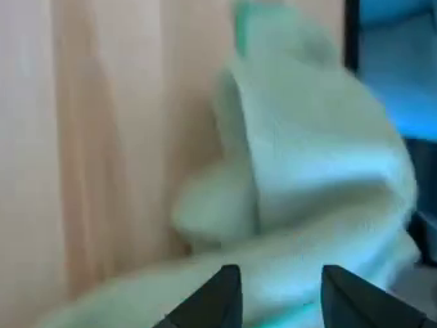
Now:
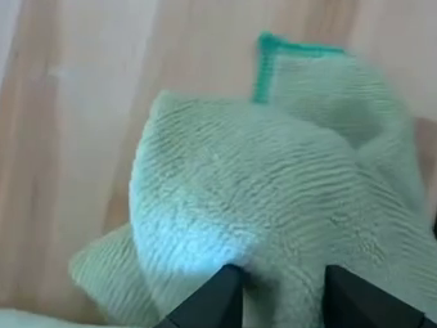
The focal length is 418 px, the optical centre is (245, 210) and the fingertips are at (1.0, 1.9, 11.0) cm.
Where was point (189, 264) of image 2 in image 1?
[322, 172]
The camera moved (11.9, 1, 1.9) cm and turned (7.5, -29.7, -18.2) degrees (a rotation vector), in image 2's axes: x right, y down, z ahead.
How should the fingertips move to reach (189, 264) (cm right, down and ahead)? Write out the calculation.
In image 1: (322, 172)
Lens distortion: small
Without the rotation = (322, 172) rotated by (-7.5, 29.7, 18.2) degrees = (595, 300)
Disparity in x = 595 - 189 = 406 px
Pixels from centre = 595 - 245 = 350 px
Depth = (focal length × move right - pixels from centre × move ahead) / disparity = (418 × 11.9 - 350 × 1.9) / 406 = (4974.2 - 665) / 406 = 4309.2 / 406 = 10.6 cm
Right of the camera = (x - centre x) × depth / focal length = (189 - 245) × 10.6 / 418 = -1.4 cm
Down from the camera = (y - centre y) × depth / focal length = (264 - 210) × 10.6 / 418 = 1.4 cm
From the fingertips = (right, down, depth) - fingertips = (-1.4, 1.4, 10.6) - (1.0, 1.9, 11.0) = (-2.4, -0.5, -0.4) cm
Between the fingers? maybe
